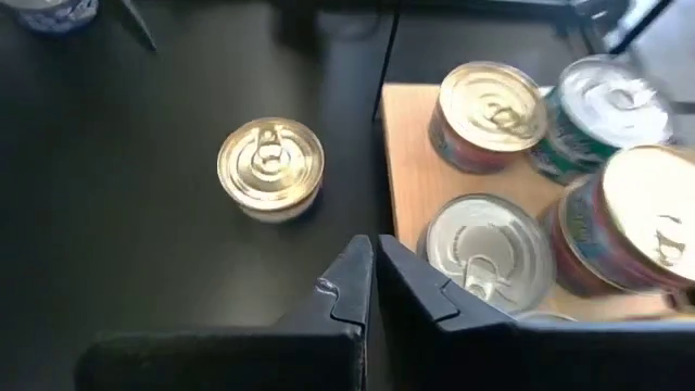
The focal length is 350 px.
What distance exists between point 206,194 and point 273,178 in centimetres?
8.1

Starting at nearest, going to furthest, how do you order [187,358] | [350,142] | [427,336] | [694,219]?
[187,358] < [427,336] < [694,219] < [350,142]

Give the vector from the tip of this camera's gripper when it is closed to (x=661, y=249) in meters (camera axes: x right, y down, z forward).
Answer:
(0.163, 0.012, 0.083)

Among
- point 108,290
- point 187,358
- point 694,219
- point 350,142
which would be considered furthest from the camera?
point 350,142

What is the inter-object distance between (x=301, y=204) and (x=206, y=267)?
0.316ft

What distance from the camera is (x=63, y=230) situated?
0.30 metres

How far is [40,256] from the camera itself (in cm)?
28.8

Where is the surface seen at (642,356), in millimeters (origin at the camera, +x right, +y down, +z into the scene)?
(30, 16, 35)

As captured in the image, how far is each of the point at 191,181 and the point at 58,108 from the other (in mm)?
165

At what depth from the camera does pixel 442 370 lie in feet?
0.18

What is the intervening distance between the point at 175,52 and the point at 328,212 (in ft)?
0.85

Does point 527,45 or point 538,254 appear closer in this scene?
point 538,254

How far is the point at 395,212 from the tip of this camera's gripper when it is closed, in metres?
0.17

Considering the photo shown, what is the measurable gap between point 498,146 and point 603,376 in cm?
24.4

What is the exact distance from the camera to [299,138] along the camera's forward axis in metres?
0.30

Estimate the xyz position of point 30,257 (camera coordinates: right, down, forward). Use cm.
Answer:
(-25.7, 5.3, 28.7)

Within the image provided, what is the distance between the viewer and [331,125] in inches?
14.57

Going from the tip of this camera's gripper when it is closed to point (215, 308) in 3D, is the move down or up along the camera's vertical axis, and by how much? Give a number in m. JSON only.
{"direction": "down", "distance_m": 0.073}

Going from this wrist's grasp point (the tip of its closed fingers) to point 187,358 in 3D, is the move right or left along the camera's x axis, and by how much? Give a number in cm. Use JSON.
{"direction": "left", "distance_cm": 2.6}

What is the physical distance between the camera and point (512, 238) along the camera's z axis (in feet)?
0.77

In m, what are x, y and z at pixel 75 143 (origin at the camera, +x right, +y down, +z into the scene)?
(-0.258, -0.048, 0.336)

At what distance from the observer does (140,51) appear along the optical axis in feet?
1.29

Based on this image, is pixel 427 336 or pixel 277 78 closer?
pixel 427 336

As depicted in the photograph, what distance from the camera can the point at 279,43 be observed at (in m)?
0.41

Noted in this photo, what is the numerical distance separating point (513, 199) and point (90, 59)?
1.481ft

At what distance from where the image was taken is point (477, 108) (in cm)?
27.0
